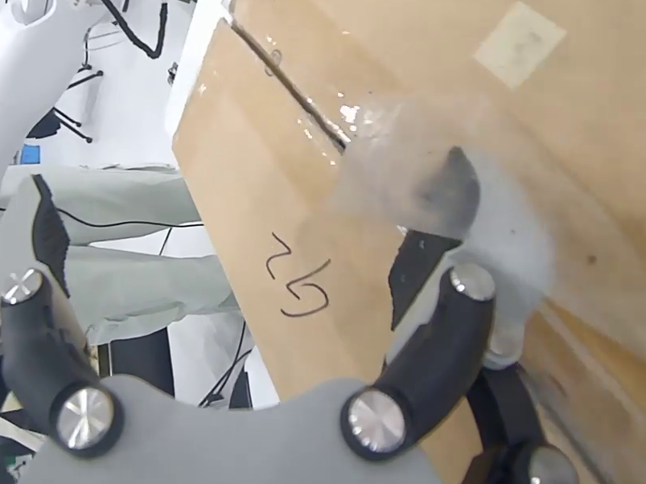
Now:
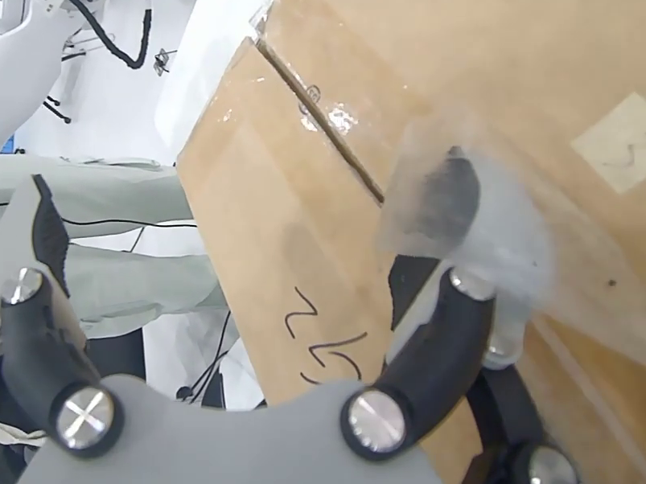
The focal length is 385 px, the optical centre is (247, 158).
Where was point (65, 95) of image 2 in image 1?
[85, 116]
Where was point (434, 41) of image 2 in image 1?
out of view
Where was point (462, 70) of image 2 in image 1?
[388, 12]
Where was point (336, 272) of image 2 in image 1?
[305, 210]
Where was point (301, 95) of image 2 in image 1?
[267, 60]
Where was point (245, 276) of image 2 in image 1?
[235, 233]
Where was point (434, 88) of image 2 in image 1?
[368, 32]
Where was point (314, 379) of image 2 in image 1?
[294, 313]
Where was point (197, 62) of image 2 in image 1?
[200, 64]
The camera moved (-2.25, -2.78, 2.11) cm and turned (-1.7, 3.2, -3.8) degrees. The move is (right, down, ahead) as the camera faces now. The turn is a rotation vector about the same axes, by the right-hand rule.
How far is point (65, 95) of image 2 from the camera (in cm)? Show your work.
In image 1: (85, 116)
Lens distortion: small
Corrected for the turn = (85, 116) rotated by (1.7, -3.2, 3.8) degrees = (62, 91)
Disparity in y = 91 - 95 = -4 px, too small to triangulate
Depth: about 313.9 cm
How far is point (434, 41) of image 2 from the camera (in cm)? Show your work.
In image 1: out of view, so can't triangulate
Depth: about 13.5 cm
